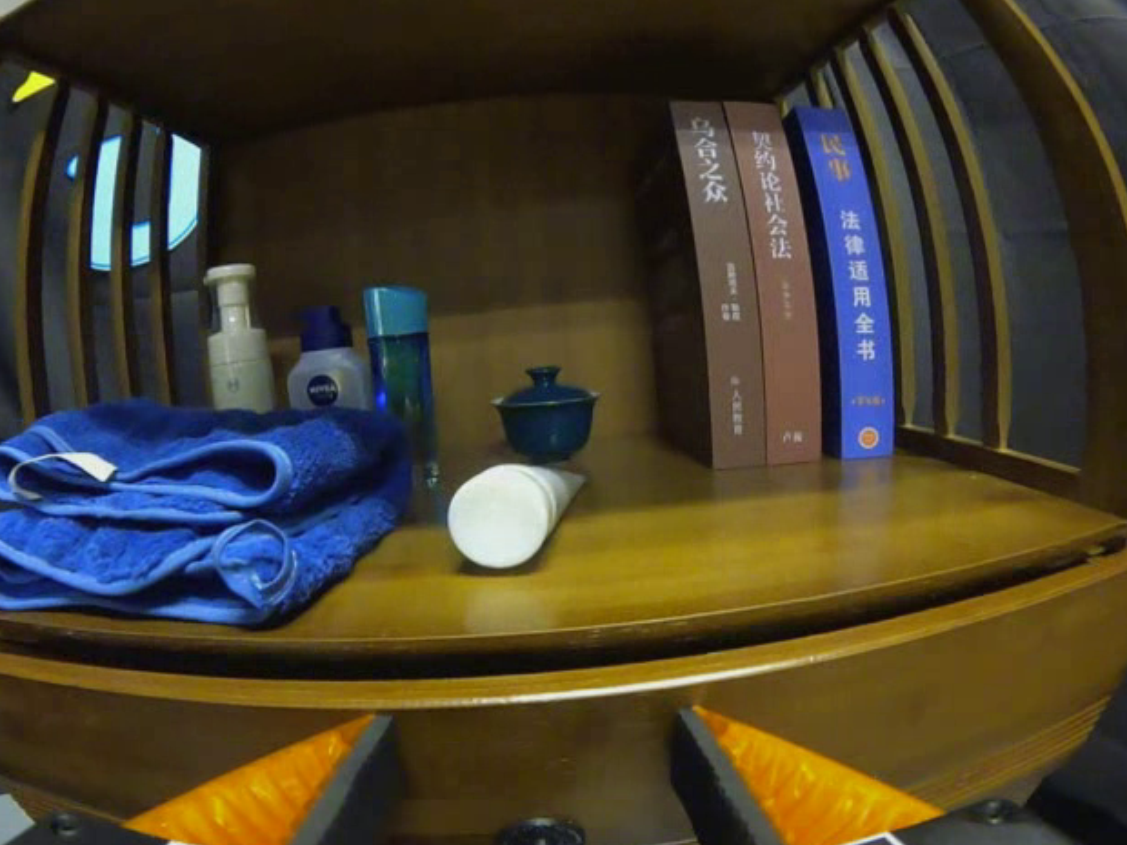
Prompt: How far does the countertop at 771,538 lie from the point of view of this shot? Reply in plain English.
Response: Depth: 8.6 inches.

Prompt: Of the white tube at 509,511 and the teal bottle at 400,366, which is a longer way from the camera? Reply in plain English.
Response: The teal bottle is further away.

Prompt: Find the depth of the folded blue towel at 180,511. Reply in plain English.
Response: Around 7.0 inches.

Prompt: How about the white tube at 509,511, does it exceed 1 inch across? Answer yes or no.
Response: Yes

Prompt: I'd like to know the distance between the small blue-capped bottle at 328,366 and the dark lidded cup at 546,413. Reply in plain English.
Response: Estimated: 5.9 inches.

